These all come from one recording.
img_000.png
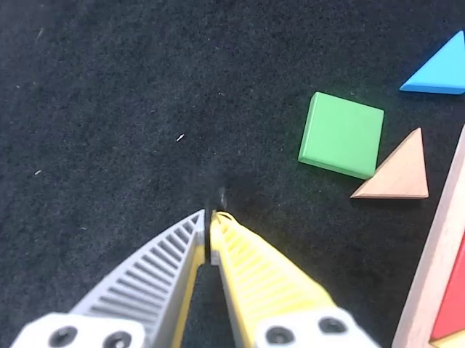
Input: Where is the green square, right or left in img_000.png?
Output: right
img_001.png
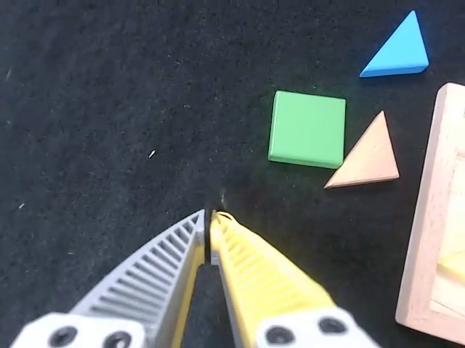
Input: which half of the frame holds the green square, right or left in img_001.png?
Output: right
